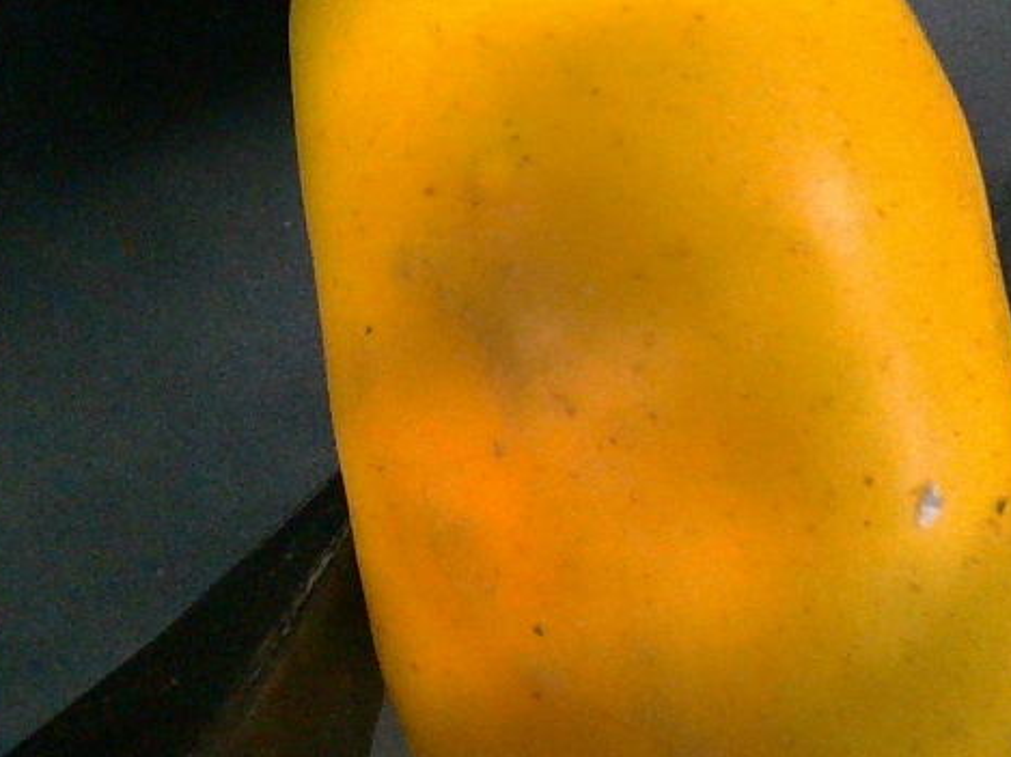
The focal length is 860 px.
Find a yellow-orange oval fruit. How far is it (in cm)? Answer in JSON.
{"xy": [697, 484], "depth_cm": 6.1}
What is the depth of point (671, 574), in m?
0.06
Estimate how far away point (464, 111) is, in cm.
6.3
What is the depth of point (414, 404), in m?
0.07
